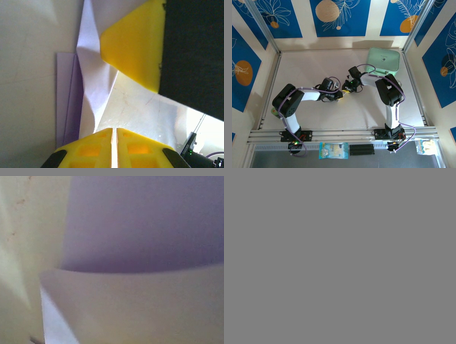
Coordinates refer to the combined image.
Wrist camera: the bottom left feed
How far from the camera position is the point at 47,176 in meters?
0.08

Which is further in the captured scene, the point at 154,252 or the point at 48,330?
the point at 48,330

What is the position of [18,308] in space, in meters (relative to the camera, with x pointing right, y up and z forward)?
(-0.035, -0.018, 0.107)

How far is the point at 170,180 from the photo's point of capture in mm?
60

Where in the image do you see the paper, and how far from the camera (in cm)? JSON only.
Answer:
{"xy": [199, 183], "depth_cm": 5.7}

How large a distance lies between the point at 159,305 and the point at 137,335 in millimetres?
13

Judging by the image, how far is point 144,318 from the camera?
7.6 cm

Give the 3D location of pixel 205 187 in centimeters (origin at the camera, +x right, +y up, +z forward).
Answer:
(1.7, 1.3, 5.7)

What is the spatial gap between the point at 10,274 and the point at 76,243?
0.04 meters

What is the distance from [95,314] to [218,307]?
0.03m

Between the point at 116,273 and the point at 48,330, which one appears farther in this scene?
the point at 48,330

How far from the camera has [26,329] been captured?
0.362 ft

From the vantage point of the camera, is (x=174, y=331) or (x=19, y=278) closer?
(x=174, y=331)

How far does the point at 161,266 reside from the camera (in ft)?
0.22

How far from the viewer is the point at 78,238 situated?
7.8 cm

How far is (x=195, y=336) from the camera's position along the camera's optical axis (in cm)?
7.0

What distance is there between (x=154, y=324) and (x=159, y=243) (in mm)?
22

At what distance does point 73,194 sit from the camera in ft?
0.24
